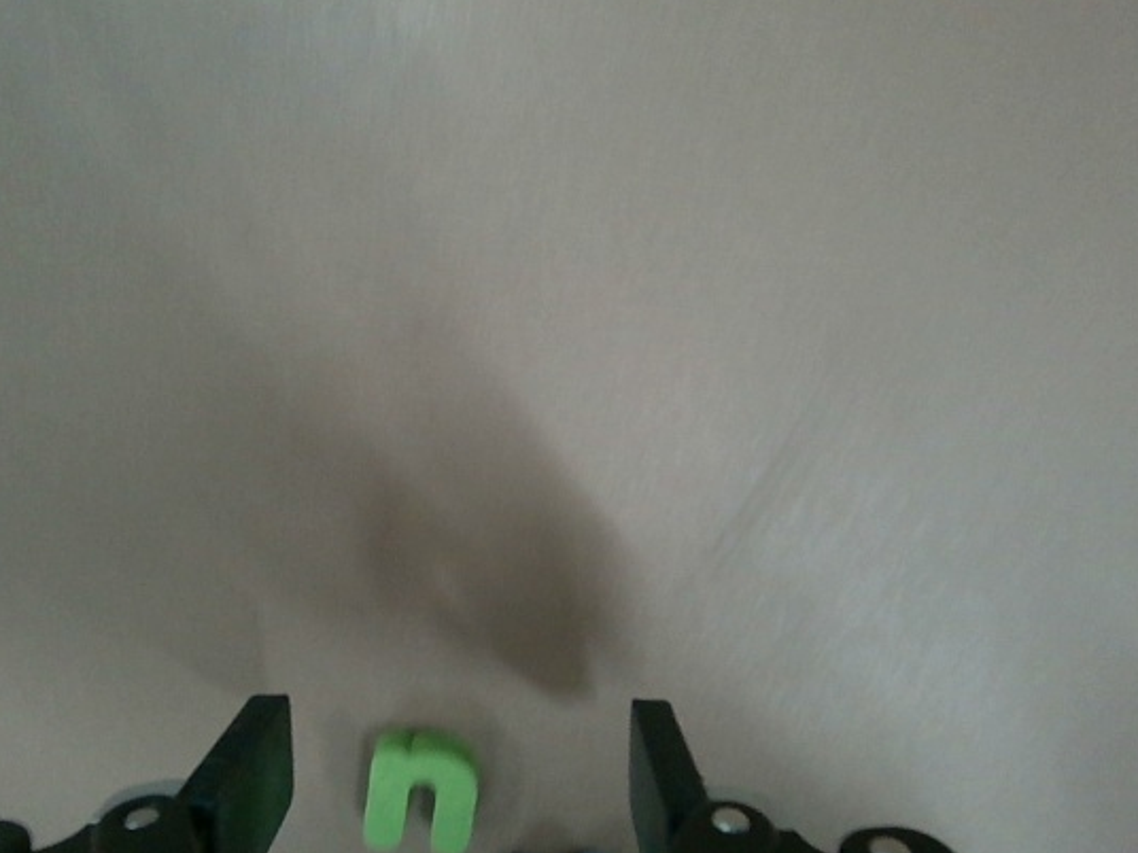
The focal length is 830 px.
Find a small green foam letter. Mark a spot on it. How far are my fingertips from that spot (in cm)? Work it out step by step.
Where the fingertips would meet: pixel (458, 765), depth: about 16.4 cm
Small green foam letter: pixel (434, 762), depth: about 17.3 cm
Ahead = object depth - fingertip depth = 17.3 - 16.4 = 0.9 cm
Right of the fingertips: about -0.6 cm
Down from the fingertips: about 0.3 cm
Total distance = sqrt(ahead^2 + right^2 + down^2) = sqrt(0.9^2 + (-0.6)^2 + 0.3^2) = 1.1 cm
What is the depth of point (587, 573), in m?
0.173
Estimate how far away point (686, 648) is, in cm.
17.7
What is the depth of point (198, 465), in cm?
16.7
